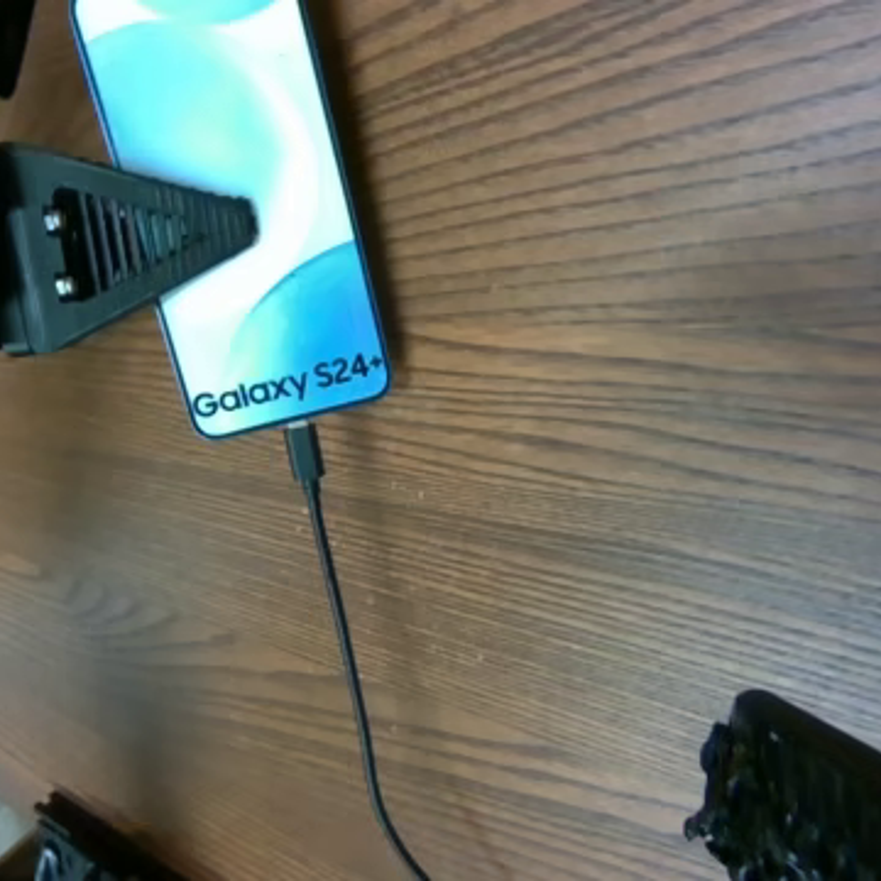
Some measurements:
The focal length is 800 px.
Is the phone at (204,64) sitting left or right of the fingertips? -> left
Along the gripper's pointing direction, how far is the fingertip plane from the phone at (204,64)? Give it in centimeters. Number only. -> 22.7
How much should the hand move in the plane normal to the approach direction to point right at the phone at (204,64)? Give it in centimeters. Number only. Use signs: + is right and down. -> (-4.8, -7.5)
